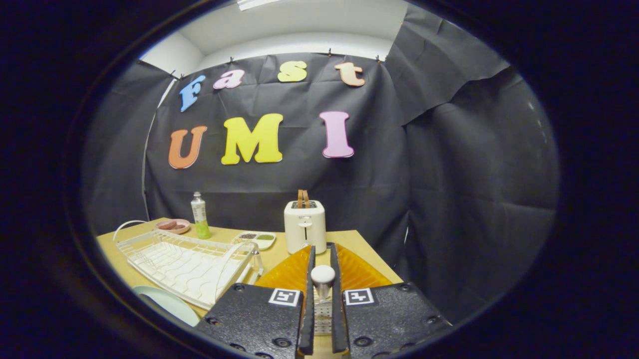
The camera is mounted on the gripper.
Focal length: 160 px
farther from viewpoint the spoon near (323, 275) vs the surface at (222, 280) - The surface at (222, 280)
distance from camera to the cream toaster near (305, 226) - 42.2 cm
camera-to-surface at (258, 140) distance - 78.7 cm
